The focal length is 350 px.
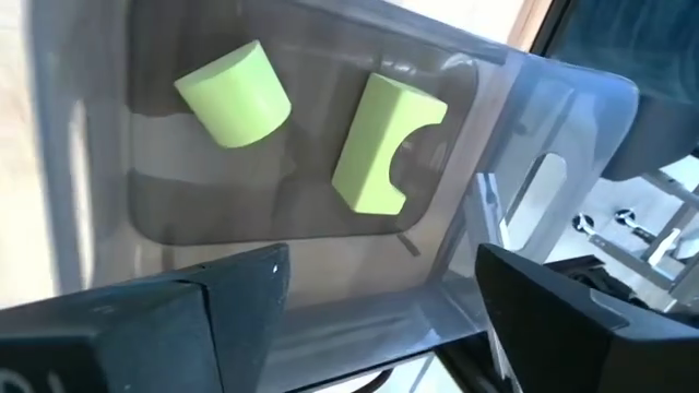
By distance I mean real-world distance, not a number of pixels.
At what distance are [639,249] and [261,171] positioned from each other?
3.45 m

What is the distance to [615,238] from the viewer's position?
2.49 m

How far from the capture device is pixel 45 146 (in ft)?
0.43

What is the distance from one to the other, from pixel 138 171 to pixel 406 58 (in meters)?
0.14

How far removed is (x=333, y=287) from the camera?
247mm

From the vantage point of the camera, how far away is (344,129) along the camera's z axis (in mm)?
184

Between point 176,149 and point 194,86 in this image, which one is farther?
point 176,149

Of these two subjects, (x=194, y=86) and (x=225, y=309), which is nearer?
(x=225, y=309)

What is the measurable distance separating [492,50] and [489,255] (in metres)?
0.15

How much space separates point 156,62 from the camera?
5.19 inches

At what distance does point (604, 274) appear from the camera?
40.5 cm

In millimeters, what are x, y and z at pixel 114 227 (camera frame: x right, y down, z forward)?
(-107, 12, 157)

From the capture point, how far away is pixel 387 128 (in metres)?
0.15

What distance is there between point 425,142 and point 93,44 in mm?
165

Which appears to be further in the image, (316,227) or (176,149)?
(316,227)

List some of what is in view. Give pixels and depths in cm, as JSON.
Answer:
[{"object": "arch", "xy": [384, 142], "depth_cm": 15.5}]

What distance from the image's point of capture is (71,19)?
11.5cm

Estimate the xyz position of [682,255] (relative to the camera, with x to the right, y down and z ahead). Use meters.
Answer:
(2.517, 0.426, 2.680)
